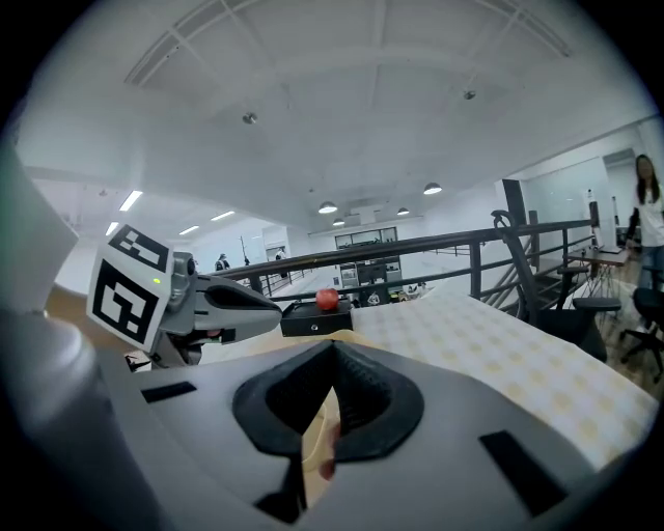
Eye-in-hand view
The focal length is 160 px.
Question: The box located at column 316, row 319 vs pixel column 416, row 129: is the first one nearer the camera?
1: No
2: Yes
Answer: 2

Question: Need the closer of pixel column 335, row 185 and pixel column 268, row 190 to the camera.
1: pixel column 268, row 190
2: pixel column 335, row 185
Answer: 1

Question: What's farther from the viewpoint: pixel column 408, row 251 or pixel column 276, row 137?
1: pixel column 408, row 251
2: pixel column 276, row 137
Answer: 2

